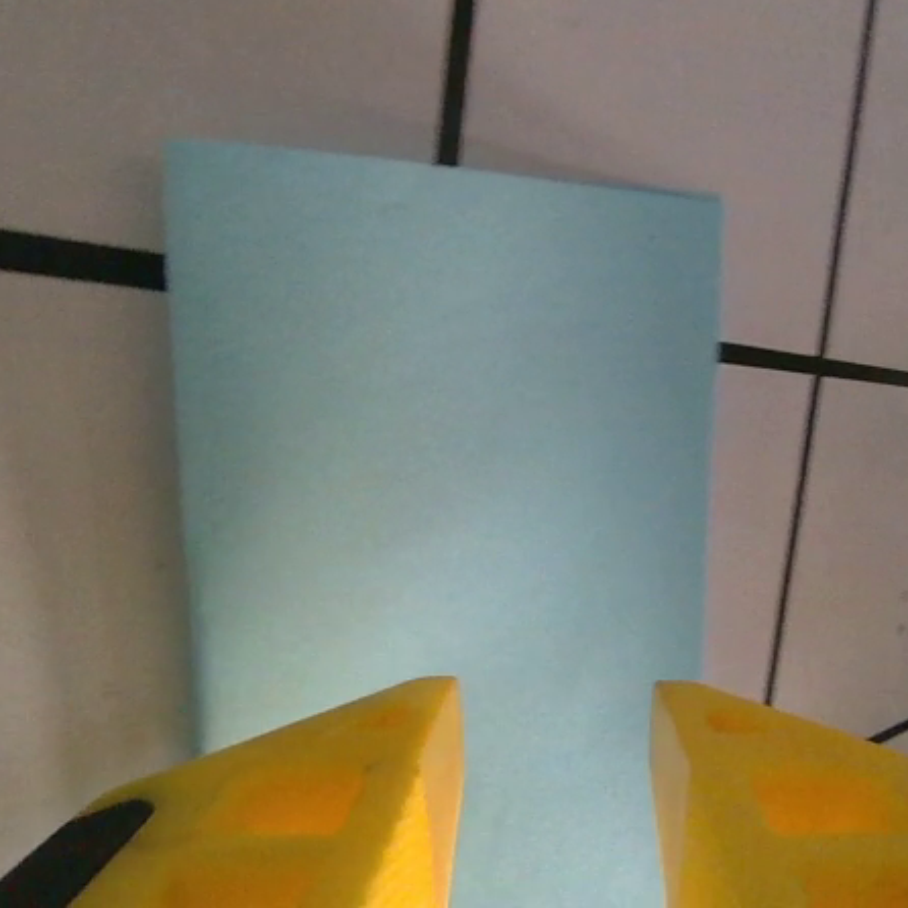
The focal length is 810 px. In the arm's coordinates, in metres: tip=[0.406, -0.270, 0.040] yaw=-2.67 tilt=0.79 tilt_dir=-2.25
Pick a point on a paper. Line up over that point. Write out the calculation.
Paper: at (446, 483)
Going straight down, the gripper lands at: (415, 639)
Offset right in the image ≈ 0.006 m
Offset up in the image ≈ 0.022 m
Image right, in the arm's axes = (cos(yaw), sin(yaw)) = (cos(-2.67), sin(-2.67)) = (-0.891, -0.454)
Image up, in the arm's axes = (-sin(yaw), cos(yaw)) = (0.454, -0.891)
Move = offset right × image right + offset up × image up = 0.006 × (-0.891, -0.454) + 0.022 × (0.454, -0.891) = (0.005, -0.022) m
Target = tip + move = (0.406, -0.270) + (0.005, -0.022) = (0.411, -0.292) m
Distance to move = √(0.005² + (-0.022)²) = 0.023 m
Lined up before the move (within 0.02 m)? 0.023 ≥ 0.02, so no
